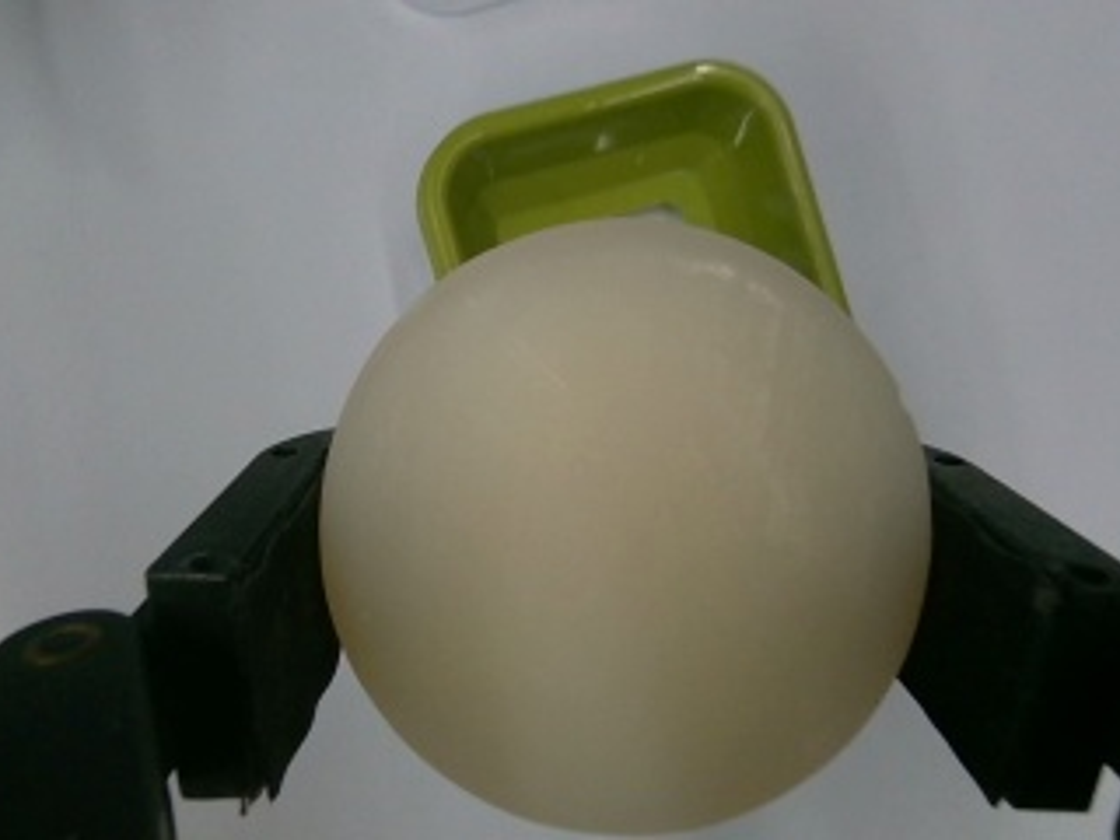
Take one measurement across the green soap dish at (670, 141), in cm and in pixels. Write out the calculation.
Physical size ≈ 9.1 cm
Opposite edges: (433, 157), (810, 187)
Apparent size = √((810 - 433)² + (187 - 157)²) = 378 px
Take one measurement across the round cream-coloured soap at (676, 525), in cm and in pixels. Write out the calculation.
Physical size ≈ 6.3 cm
Opposite edges: (323, 525), (929, 525)
Apparent size = 929 - 323 = 606 px
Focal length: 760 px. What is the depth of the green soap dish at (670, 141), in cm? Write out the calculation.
Distance = focal length · physical size / apparent size = 760 · 9.1 / 378 = 18.3 cm
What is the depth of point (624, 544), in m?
0.069
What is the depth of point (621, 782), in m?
0.074
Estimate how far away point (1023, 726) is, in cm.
6.9
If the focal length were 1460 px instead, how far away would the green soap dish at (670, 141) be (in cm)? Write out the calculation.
Distance = focal length · physical size / apparent size = 1460 · 9.1 / 378 = 35.1 cm
